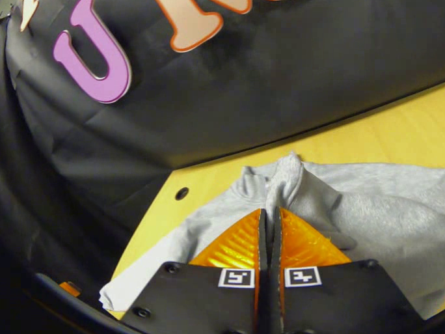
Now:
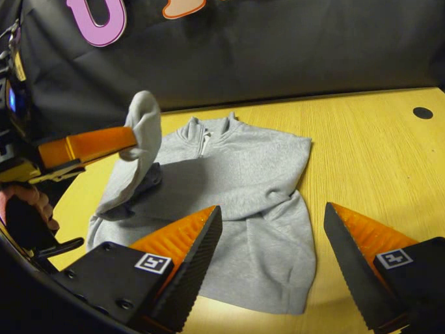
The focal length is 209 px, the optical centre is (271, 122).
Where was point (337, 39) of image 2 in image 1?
[389, 35]
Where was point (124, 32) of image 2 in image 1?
[132, 81]
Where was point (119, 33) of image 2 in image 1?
[126, 83]
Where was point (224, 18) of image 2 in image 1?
[250, 38]
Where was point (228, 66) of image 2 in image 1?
[273, 95]
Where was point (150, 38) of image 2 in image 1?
[166, 81]
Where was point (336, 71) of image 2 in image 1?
[399, 73]
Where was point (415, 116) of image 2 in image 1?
out of view
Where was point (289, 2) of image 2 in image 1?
[321, 2]
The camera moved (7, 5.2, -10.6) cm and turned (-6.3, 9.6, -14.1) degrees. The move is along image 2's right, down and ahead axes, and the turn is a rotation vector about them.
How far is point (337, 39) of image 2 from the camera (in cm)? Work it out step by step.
Match in image 1: (389, 35)
Lens distortion: too large to triangulate
Depth ≈ 48.3 cm
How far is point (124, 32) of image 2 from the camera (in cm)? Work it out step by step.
Match in image 1: (132, 81)
Lens distortion: too large to triangulate
Depth ≈ 45.4 cm
